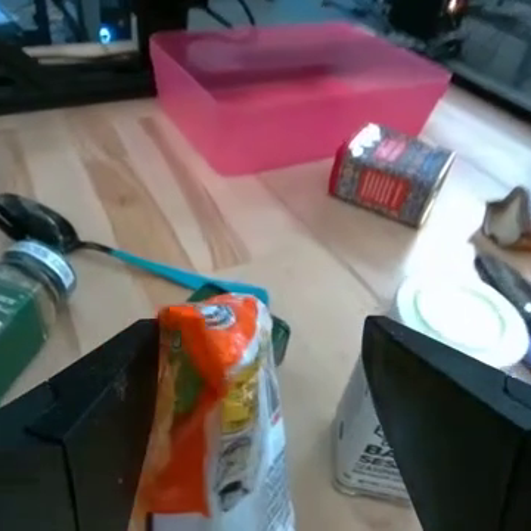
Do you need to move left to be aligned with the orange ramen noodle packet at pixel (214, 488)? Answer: yes
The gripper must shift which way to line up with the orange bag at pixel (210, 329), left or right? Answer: left
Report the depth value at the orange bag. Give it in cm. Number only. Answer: 9.5
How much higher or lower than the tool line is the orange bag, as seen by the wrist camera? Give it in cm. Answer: 1.0 up
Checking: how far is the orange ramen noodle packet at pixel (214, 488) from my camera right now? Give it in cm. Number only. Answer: 9.6
